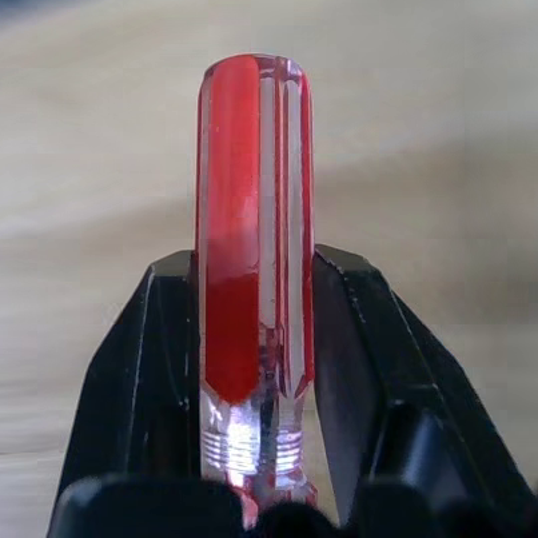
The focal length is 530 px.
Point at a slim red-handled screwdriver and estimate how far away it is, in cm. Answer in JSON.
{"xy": [235, 192], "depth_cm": 9.6}
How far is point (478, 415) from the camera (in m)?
0.064
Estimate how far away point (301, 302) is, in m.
0.094
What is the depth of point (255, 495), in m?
0.091
